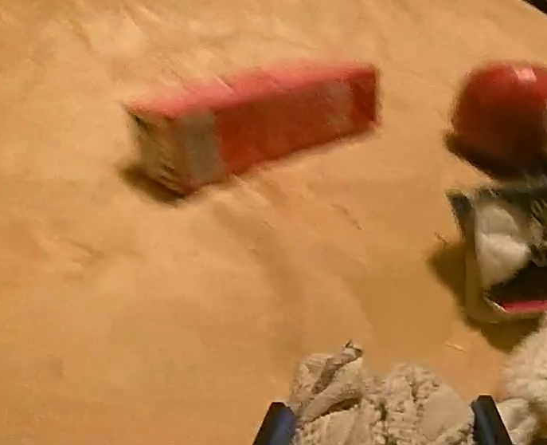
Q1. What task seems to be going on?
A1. The gripper seems to be picking up or moving a pale, fuzzy cloth item.

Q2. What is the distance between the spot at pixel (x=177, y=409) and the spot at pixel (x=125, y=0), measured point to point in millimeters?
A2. 498 millimeters

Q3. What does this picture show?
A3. A blurry view of a long red box, a round red object, an open-looking dark and white package and some pale, fuzzy fabric on a tan surface, with dark gripper tips at the bottom edge.

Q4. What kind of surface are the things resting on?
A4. They are on a tan, slightly mottled surface.

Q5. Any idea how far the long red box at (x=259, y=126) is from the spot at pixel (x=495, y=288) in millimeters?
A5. 134 millimeters

